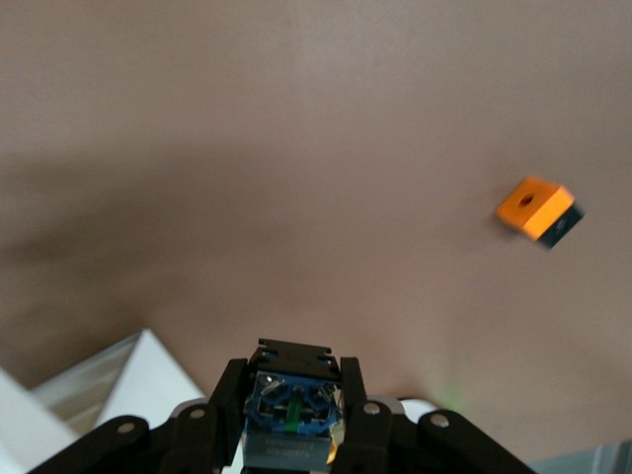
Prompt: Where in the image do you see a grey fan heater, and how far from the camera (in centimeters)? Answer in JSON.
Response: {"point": null, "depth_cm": null}

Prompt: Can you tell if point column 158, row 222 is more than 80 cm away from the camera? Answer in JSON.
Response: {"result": false}

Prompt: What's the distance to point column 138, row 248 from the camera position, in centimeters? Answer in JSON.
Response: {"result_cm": 56.0}

